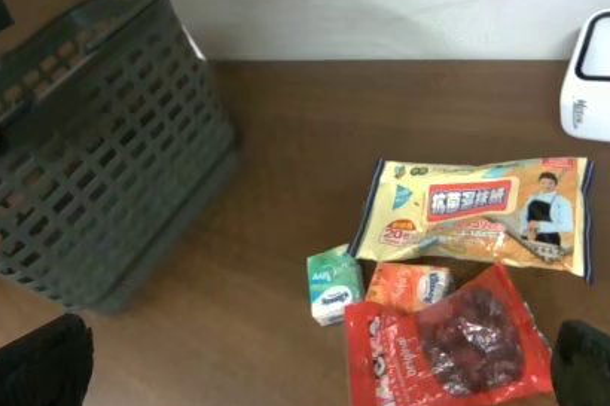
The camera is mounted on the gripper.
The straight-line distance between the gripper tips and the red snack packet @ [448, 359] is 31.8 centimeters.
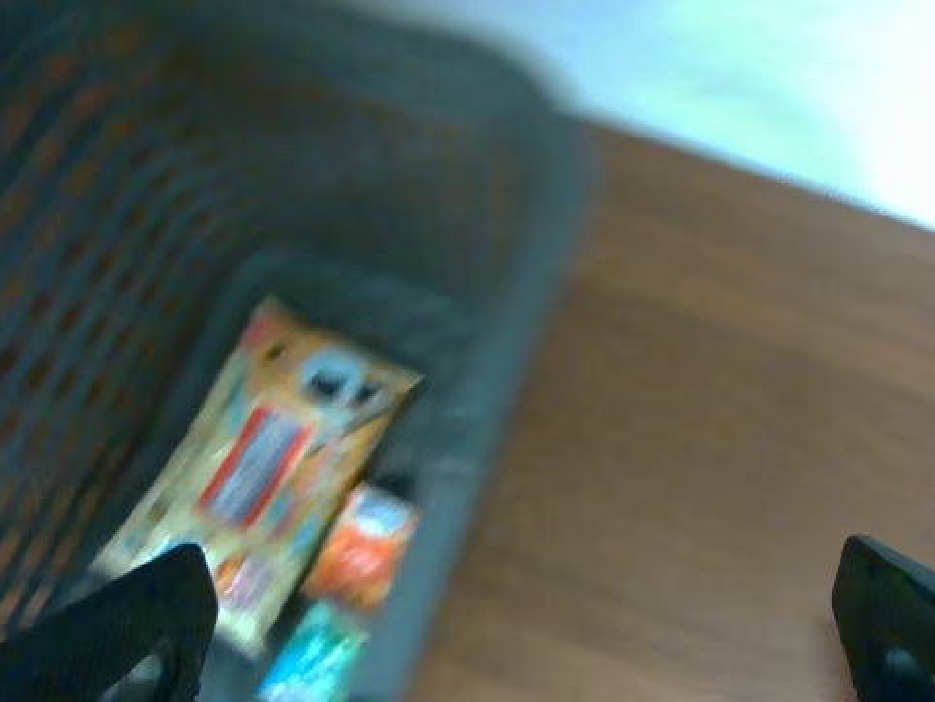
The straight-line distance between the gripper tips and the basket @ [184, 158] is 40.9 centimeters.
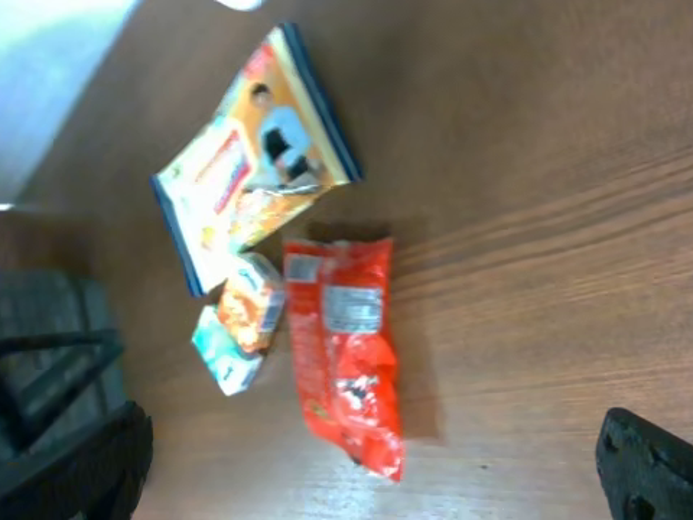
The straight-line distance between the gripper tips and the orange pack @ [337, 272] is 23.5 centimeters.
